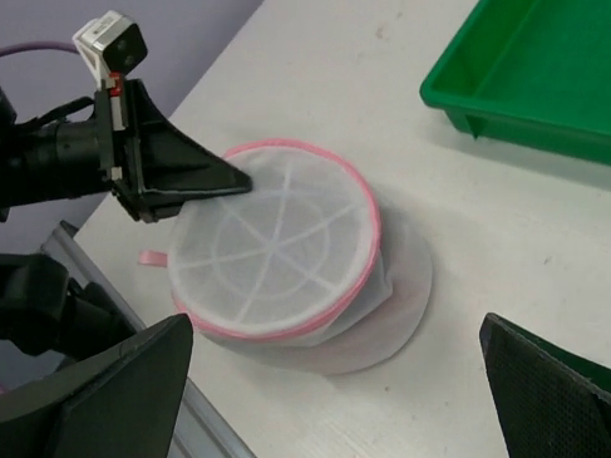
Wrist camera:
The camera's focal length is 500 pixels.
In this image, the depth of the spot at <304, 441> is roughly 15.9 inches.
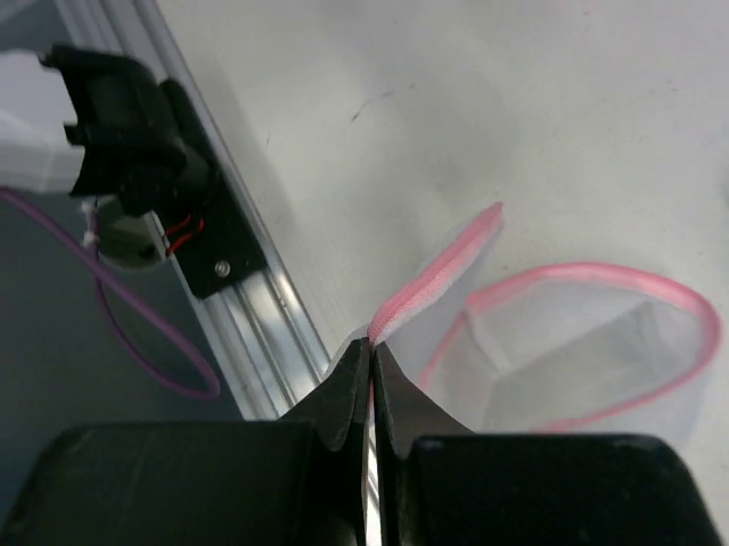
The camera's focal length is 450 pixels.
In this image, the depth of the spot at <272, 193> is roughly 15.3 inches.
